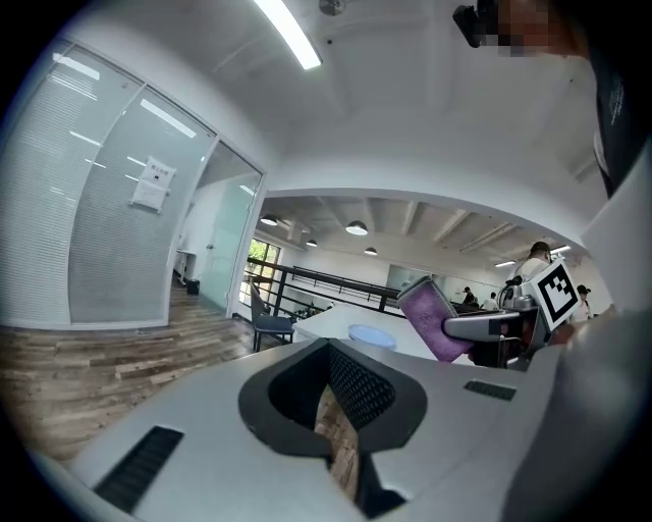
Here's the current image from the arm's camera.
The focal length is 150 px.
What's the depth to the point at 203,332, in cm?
151.8
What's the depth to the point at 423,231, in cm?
586.6
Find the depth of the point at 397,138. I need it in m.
1.734
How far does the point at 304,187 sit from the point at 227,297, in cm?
207.4
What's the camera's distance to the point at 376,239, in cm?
703.9
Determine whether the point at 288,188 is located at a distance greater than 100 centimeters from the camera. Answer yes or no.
Yes.
